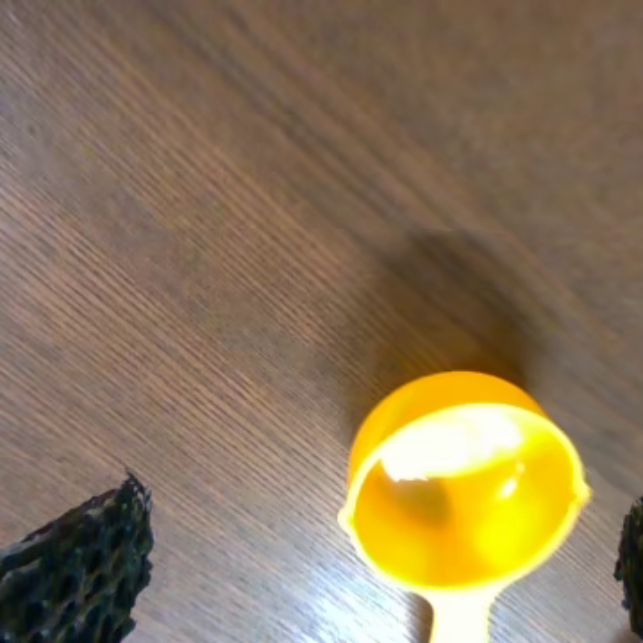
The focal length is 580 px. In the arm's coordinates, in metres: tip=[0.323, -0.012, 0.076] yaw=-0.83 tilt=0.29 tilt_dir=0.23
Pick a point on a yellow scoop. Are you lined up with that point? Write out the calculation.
Yellow scoop: at (468, 492)
Where the gripper would land: (353, 377)
Gap right in the image ≈ 0.037 m
Gap up in the image ≈ -0.039 m
Image right, in the arm's axes = (cos(yaw), sin(yaw)) = (cos(-0.83), sin(-0.83)) = (0.675, -0.738)
Image up, in the arm's axes = (-sin(yaw), cos(yaw)) = (0.738, 0.675)
Move = gap right × image right + gap up × image up = 0.037 × (0.675, -0.738) + (-0.039) × (0.738, 0.675) = (-0.004, -0.054) m
Goal = tip + move = (0.323, -0.012) + (-0.004, -0.054) = (0.319, -0.066) m
Distance to move = √((-0.004)² + (-0.054)²) = 0.054 m
Lined up (within 0.02 m)? 0.054 ≥ 0.02, so no
